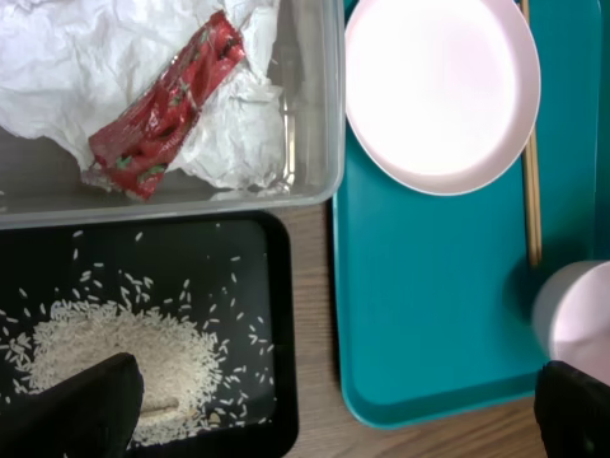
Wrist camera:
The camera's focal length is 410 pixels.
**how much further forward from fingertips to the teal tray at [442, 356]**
Roughly 0.22 m ahead of the tips.

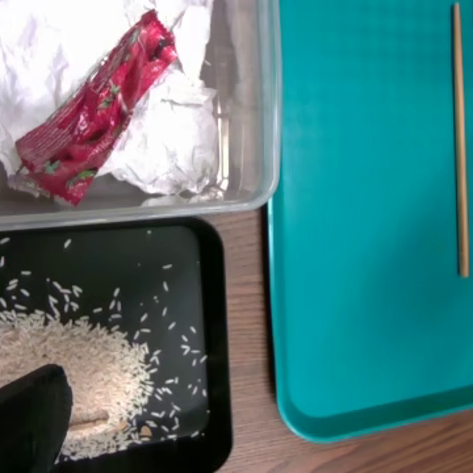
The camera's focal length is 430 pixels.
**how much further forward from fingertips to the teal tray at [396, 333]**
Roughly 0.24 m ahead of the tips.

